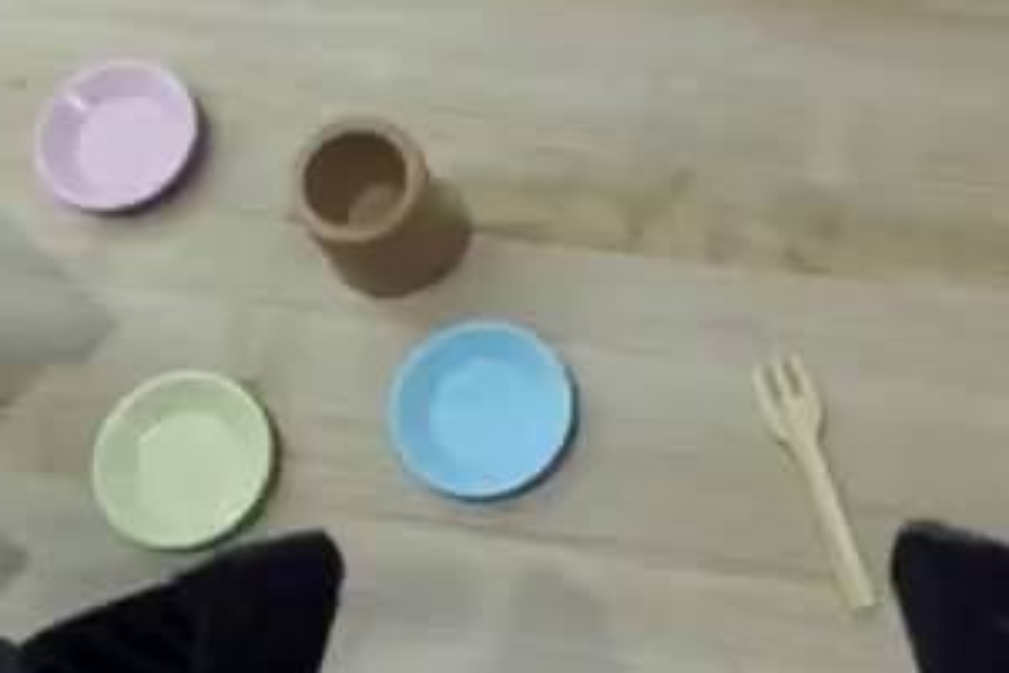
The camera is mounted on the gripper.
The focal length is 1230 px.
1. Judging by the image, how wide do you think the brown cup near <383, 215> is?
2.1 in.
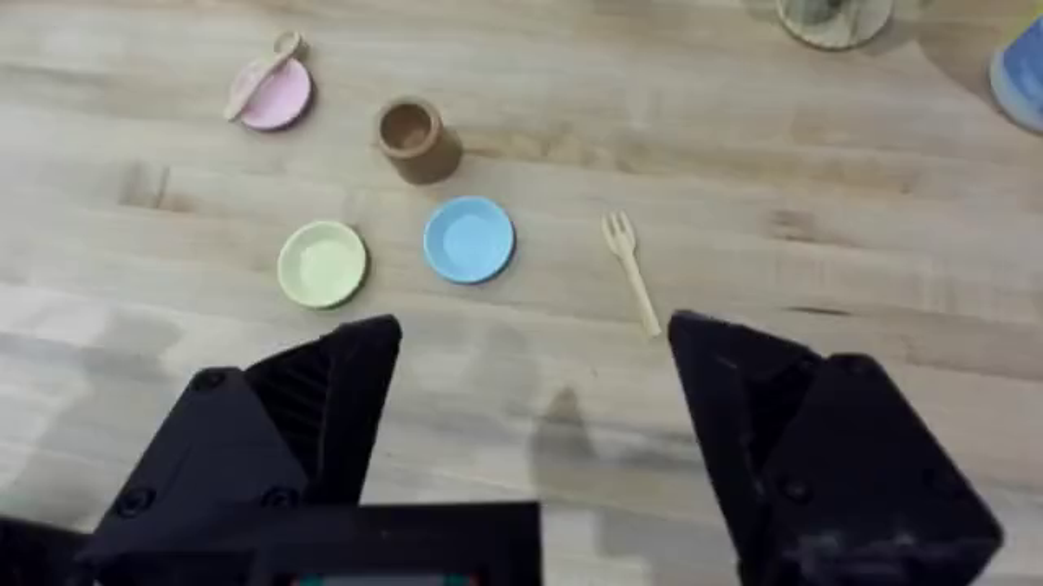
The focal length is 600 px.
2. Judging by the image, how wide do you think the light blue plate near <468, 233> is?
3.1 in.
